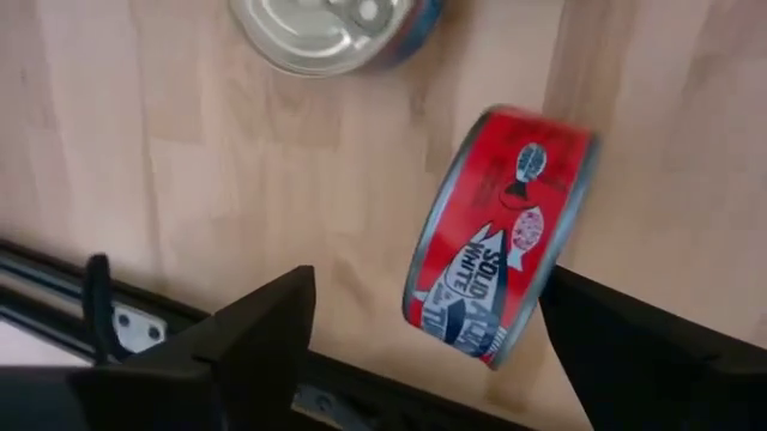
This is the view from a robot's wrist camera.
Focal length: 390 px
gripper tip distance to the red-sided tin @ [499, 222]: 0.03 meters
